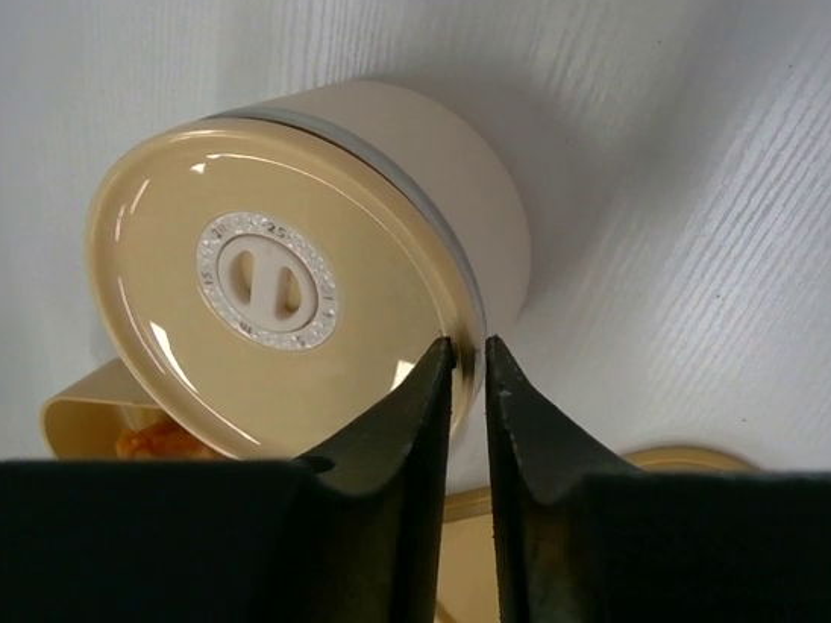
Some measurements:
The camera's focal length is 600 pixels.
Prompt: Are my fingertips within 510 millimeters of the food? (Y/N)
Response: Y

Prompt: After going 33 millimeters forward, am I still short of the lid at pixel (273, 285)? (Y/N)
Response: N

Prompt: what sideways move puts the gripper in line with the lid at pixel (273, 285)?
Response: left by 51 millimeters

